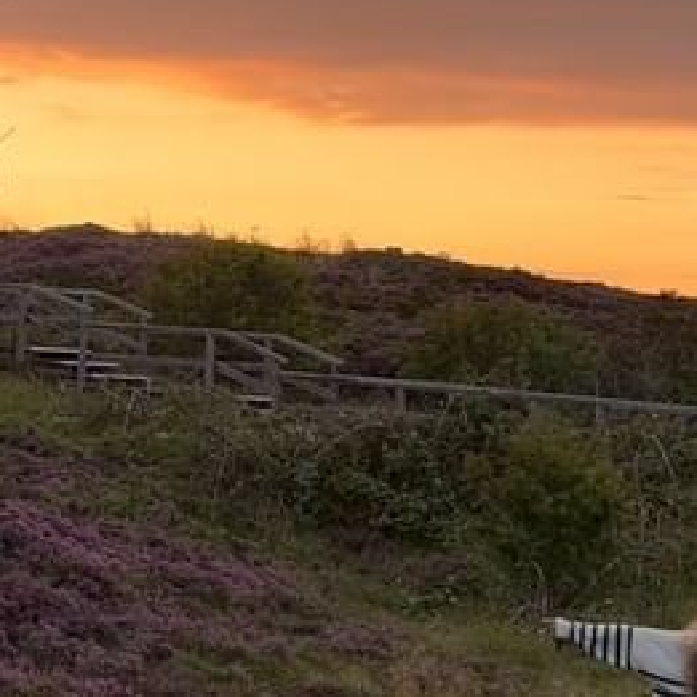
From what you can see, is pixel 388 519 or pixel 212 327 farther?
pixel 212 327

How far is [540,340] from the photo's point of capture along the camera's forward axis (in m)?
35.1

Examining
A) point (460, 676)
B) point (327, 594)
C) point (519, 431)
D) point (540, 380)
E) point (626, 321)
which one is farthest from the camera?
point (626, 321)

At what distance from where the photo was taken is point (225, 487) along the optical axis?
26.3 m

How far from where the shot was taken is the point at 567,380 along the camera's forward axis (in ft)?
113

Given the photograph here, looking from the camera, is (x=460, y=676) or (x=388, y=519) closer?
(x=460, y=676)

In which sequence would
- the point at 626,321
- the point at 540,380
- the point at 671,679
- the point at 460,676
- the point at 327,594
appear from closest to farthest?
the point at 671,679
the point at 460,676
the point at 327,594
the point at 540,380
the point at 626,321

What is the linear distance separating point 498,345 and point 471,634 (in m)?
13.9

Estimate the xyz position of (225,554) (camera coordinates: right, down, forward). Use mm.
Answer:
(-1314, 2187, 23307)

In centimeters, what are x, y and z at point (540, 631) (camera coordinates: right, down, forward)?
(195, 288, 2260)

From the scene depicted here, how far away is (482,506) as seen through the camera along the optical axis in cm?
2577

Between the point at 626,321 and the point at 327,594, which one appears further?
the point at 626,321

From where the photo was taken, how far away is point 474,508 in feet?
84.9

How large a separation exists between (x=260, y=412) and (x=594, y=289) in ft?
71.9

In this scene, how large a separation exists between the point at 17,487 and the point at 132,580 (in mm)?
3656

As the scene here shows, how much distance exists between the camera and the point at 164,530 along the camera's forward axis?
78.4ft

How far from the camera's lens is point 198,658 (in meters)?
18.4

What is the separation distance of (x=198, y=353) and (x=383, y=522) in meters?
11.0

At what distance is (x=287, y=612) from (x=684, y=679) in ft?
35.9

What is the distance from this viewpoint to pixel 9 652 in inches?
681

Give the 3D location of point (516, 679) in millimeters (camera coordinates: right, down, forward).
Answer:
(1497, 2957, 19850)

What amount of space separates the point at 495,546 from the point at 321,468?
2.62 m

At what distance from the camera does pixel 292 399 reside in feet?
110
